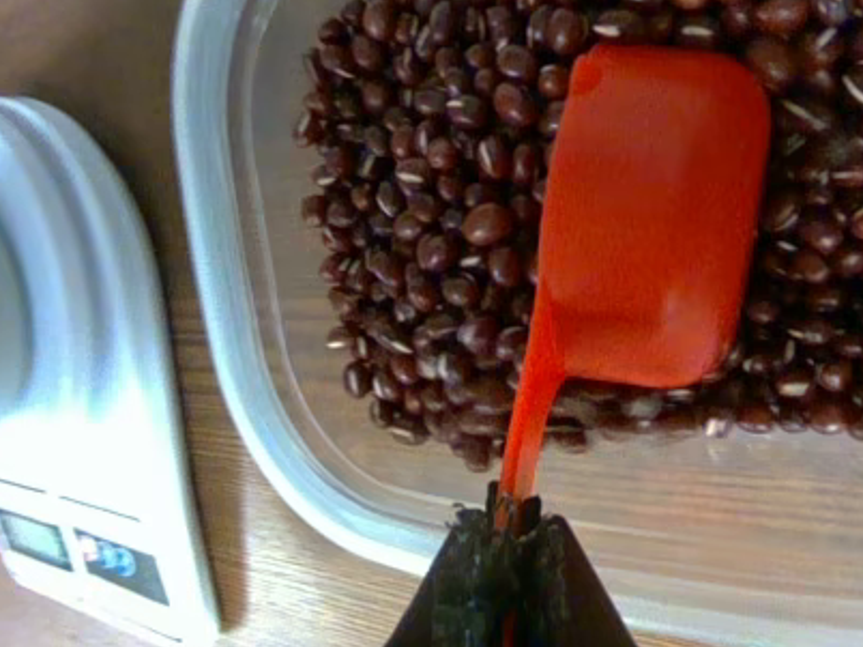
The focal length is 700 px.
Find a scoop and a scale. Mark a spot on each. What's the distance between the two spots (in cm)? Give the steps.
Scoop: at (662, 145), depth ≈ 10.2 cm
Scale: at (80, 463), depth ≈ 27.2 cm
Difference in the image plane ≈ 21.4 cm
Depth difference = 27.2 - 10.2 = 17.0 cm
Distance = √(difference in the image plane² + depth difference²) = √(21.4² + 17.0²) = 27.3 cm
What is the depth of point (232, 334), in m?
0.13
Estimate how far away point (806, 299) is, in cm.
11.4
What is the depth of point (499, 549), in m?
0.08
